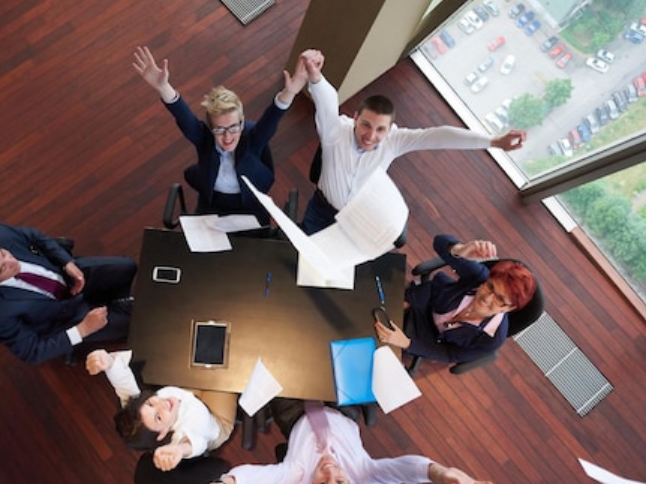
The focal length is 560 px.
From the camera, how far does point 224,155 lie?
275 cm

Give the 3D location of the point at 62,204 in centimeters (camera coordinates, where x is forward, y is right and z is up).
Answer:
(354, -169, 24)

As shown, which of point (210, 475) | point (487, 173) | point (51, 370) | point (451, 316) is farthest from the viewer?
point (487, 173)

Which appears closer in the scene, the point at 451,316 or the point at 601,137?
the point at 451,316

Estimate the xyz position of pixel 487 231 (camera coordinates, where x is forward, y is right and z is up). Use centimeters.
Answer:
(391, 111, 7)

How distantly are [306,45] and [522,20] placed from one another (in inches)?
51.2

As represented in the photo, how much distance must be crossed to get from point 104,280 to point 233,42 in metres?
2.10

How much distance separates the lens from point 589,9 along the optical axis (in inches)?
124

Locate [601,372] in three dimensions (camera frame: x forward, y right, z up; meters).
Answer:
(3.74, 1.79, -0.85)

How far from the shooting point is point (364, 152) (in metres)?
2.72

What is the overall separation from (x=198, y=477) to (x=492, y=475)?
1983 mm

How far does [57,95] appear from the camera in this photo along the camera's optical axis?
3765 mm

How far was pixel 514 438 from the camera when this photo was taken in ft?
11.5

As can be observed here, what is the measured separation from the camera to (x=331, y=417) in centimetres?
256

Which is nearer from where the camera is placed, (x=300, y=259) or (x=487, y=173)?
(x=300, y=259)

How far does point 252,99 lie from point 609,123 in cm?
225

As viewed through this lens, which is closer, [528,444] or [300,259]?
[300,259]

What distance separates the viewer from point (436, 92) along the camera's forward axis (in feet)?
13.7

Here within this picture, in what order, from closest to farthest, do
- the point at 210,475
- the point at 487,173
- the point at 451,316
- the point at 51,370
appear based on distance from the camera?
1. the point at 210,475
2. the point at 451,316
3. the point at 51,370
4. the point at 487,173

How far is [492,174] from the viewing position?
4.07 meters

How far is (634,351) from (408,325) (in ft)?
6.43

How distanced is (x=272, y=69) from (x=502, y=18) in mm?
1542

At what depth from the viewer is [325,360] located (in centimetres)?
250
